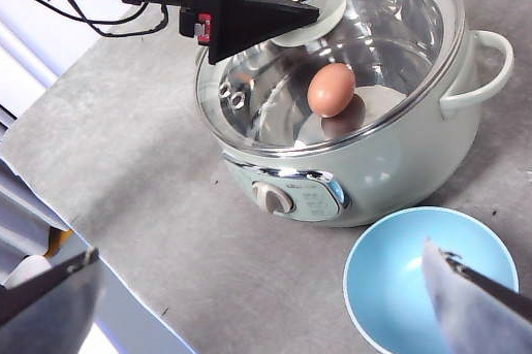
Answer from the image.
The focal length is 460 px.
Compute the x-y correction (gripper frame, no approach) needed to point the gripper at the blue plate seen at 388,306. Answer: 9.8 centimeters right, 16.5 centimeters down
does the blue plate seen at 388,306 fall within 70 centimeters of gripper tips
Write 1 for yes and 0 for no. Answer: 1
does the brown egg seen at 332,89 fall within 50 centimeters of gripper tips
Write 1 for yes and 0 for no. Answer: 1
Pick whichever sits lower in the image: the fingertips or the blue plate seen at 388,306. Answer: the blue plate seen at 388,306
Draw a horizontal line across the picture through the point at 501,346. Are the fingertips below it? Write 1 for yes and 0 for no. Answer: 0
